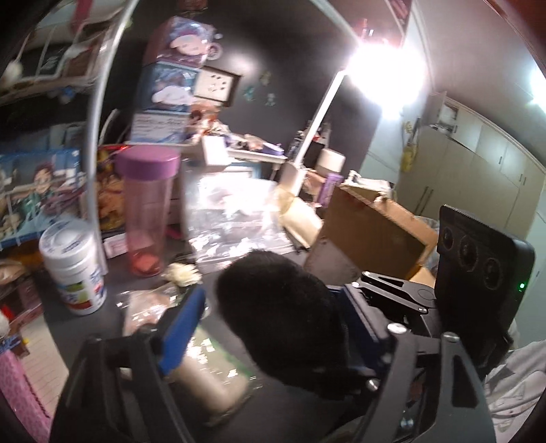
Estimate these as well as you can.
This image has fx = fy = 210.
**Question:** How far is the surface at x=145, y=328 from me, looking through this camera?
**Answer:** 6.8 cm

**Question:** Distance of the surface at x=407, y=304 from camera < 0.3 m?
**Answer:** Yes

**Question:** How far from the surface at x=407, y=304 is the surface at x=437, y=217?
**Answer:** 285.4 cm

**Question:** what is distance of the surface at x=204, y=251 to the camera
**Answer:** 31.1 cm

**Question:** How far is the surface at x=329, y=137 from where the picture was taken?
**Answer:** 74.0 cm

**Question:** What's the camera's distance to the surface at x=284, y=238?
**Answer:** 44.9 cm

